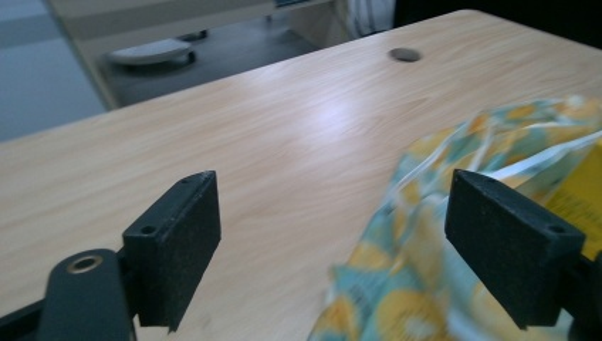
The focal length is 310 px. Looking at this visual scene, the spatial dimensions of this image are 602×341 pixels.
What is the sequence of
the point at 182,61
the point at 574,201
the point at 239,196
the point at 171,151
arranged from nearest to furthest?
the point at 574,201 < the point at 239,196 < the point at 171,151 < the point at 182,61

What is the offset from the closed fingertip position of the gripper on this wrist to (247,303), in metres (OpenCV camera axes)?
(-0.046, 0.083, 0.095)

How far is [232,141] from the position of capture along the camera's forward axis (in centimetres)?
33.0

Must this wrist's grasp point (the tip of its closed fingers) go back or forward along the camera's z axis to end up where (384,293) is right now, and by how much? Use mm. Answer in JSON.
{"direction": "forward", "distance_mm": 80}

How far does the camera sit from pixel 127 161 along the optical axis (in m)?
0.312

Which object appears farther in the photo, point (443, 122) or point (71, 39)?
point (71, 39)

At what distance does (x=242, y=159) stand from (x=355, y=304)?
0.177 m

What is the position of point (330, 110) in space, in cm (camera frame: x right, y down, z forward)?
(3.4, -7.2, 36.6)

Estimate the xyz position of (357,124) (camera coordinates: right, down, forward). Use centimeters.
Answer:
(6.2, -5.2, 34.4)

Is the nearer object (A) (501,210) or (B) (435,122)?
(A) (501,210)

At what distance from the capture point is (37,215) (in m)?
0.268

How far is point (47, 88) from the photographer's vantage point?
3.550 feet

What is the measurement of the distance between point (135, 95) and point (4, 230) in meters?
1.391

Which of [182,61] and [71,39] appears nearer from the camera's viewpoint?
[71,39]

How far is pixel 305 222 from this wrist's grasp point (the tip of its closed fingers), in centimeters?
14.5

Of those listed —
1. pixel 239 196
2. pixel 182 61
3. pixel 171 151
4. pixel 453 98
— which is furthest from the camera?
pixel 182 61

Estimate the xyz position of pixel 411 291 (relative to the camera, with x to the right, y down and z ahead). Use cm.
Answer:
(6.8, 7.6, 19.1)

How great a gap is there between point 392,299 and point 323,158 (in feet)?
0.501

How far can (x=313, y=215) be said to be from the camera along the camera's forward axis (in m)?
0.258

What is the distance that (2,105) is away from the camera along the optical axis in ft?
3.409

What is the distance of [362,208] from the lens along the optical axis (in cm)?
26.2

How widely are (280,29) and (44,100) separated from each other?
1.354 metres

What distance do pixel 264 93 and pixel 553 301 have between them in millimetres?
367

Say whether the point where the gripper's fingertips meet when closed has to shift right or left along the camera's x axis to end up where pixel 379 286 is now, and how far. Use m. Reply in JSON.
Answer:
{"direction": "right", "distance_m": 0.041}

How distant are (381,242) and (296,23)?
191.1cm

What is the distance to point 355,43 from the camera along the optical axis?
496mm

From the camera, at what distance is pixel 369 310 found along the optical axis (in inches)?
7.41
